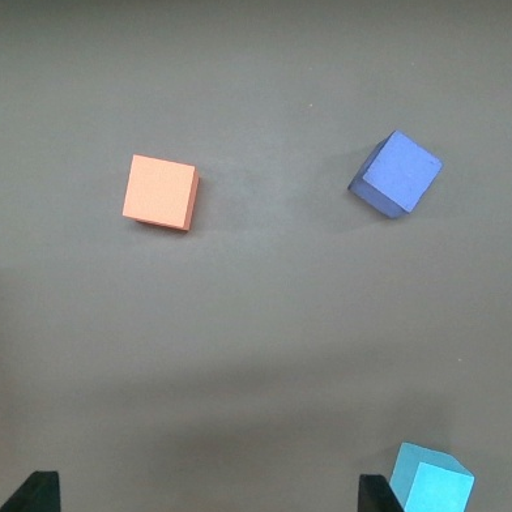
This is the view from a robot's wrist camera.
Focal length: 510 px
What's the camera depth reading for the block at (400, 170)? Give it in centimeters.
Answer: 48.6
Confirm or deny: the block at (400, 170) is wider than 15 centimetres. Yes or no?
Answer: No.
